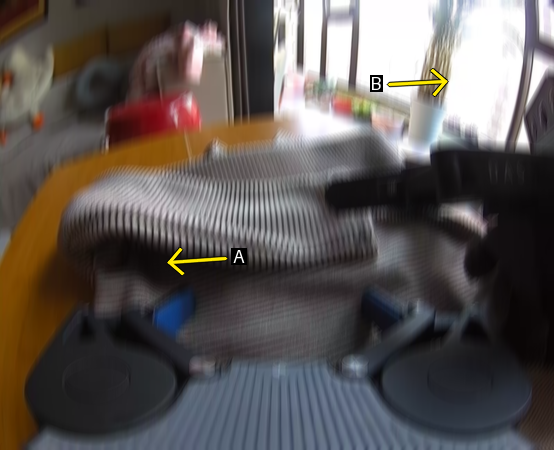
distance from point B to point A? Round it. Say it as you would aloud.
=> Two hundred seven centimetres.
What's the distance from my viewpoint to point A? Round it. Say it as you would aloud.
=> Sixteen centimetres.
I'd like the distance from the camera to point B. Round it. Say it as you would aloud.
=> One hundred thirty-six centimetres.
